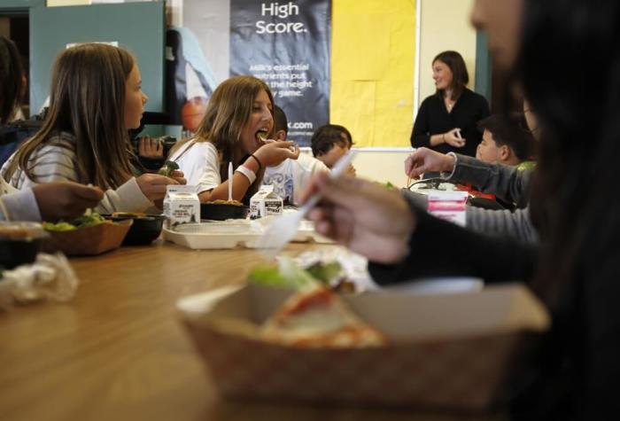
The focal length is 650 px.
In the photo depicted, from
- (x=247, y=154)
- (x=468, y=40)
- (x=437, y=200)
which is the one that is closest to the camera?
(x=437, y=200)

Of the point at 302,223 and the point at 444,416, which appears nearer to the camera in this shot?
the point at 444,416

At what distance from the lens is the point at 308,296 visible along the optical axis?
0.47 m

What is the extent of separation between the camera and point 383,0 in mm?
4559

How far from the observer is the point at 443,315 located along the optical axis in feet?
1.56

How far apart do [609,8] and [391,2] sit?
4.29 meters

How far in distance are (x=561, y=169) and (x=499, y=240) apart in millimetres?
241

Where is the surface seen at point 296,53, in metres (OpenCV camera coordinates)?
(-0.10, -1.15, 4.82)

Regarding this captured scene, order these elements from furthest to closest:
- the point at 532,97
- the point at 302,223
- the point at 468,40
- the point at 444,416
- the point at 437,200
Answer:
1. the point at 468,40
2. the point at 302,223
3. the point at 437,200
4. the point at 532,97
5. the point at 444,416

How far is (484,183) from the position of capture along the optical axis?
185cm

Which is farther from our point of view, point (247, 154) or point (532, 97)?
point (247, 154)

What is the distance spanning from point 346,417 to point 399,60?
4.35 metres

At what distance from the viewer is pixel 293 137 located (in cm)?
482

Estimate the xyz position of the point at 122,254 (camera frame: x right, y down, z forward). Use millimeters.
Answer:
(-368, 87, 1286)

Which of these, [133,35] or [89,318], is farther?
[133,35]

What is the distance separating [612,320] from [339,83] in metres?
4.39

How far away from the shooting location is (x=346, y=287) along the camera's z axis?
2.27 feet

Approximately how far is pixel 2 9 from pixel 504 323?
5633mm

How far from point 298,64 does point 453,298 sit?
14.7 ft

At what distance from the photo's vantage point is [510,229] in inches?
53.7

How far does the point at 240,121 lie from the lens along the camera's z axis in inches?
120

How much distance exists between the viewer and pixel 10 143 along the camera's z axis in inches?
104

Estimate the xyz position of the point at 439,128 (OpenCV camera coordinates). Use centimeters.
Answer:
(85, -54, 428)
